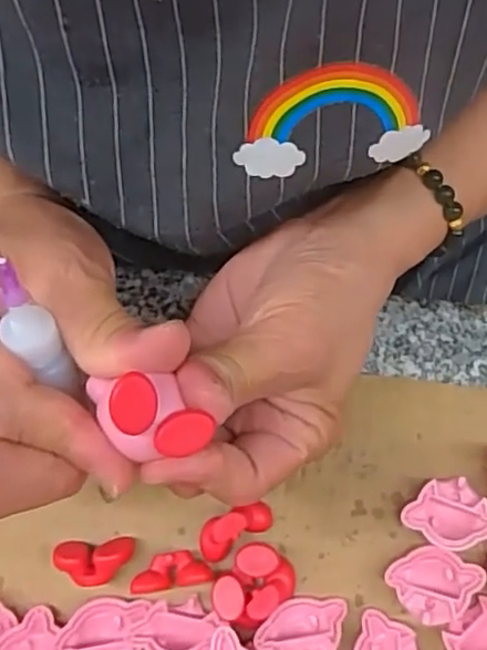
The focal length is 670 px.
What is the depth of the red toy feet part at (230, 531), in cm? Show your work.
Edge pixels: (200, 552), (269, 506)
Physical span ≈ 3.4 cm
Apparent span = sqrt((269 - 200)^2 + (552 - 506)^2) = 83 px
Depth = focal length * physical span / apparent span = 670 * 3.4 / 83 = 27.4 cm
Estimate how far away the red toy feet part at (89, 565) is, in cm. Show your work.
Edge pixels: (51, 559), (134, 552)
Physical span ≈ 3.4 cm
Apparent span = sqrt((134 - 51)^2 + (559 - 552)^2) = 83 px
Depth = focal length * physical span / apparent span = 670 * 3.4 / 83 = 27.4 cm
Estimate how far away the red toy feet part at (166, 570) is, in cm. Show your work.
Edge pixels: (129, 586), (213, 571)
Physical span ≈ 3.5 cm
Apparent span = sqrt((213 - 129)^2 + (586 - 571)^2) = 85 px
Depth = focal length * physical span / apparent span = 670 * 3.5 / 85 = 27.6 cm
